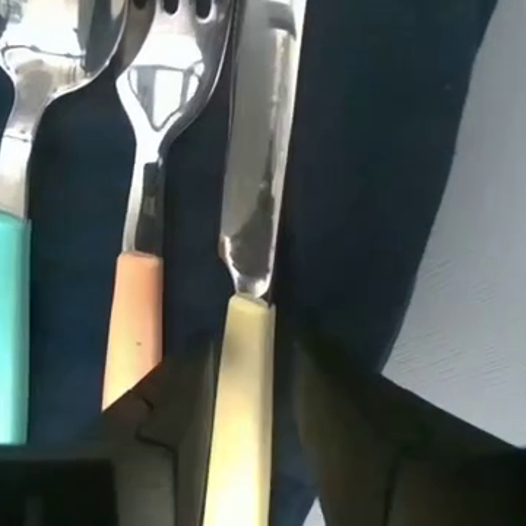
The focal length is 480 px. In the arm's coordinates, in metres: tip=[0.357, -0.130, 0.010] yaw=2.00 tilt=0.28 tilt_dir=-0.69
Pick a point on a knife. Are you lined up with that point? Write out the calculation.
Knife: pixel (244, 313)
Going straight down, the gripper lands at: (252, 347)
Offset right in the image ≈ -0.001 m
Offset up in the image ≈ 0.012 m
Image right, in the arm's axes = (cos(yaw), sin(yaw)) = (cos(2.00), sin(2.00)) = (-0.416, 0.909)
Image up, in the arm's axes = (-sin(yaw), cos(yaw)) = (-0.909, -0.416)
Move = offset right · image right + offset up · image up = -0.001 · (-0.416, 0.909) + 0.012 · (-0.909, -0.416) = (-0.010, -0.006) m
New position = tip + move = (0.357, -0.130) + (-0.010, -0.006) = (0.347, -0.136) m
Length of the move = √((-0.010)² + (-0.006)²) = 0.012 m
Lined up (within 0.02 m)? 0.012 < 0.02, so yes
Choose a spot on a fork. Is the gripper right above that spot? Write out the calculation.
Fork: pixel (143, 219)
Going straight down, the gripper lands at: (252, 347)
Offset right in the image ≈ -0.026 m
Offset up in the image ≈ 0.028 m
Image right, in the arm's axes = (cos(yaw), sin(yaw)) = (cos(2.00), sin(2.00)) = (-0.416, 0.909)
Image up, in the arm's axes = (-sin(yaw), cos(yaw)) = (-0.909, -0.416)
Move = offset right · image right + offset up · image up = -0.026 · (-0.416, 0.909) + 0.028 · (-0.909, -0.416) = (-0.015, -0.035) m
New position = tip + move = (0.357, -0.130) + (-0.015, -0.035) = (0.342, -0.165) m
Length of the move = √((-0.015)² + (-0.035)²) = 0.038 m
Lined up (within 0.02 m)? 0.038 ≥ 0.02, so no
